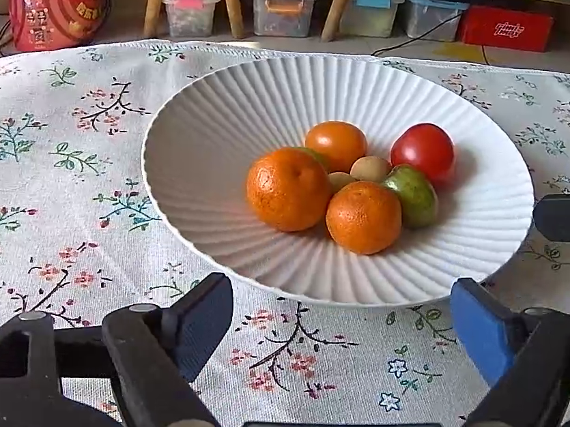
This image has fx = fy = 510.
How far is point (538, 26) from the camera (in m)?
1.359
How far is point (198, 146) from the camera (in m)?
0.272
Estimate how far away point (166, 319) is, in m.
0.101
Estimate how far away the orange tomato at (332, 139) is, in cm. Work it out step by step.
True size: about 3.1 cm
Edges: (318, 124), (355, 162)
Size in pixels = sqrt((355 - 318)^2 + (162 - 124)^2) = 53 px
Distance from the camera = focal length * true size / size in pixels = 510 * 3.1 / 53 = 29.8 cm
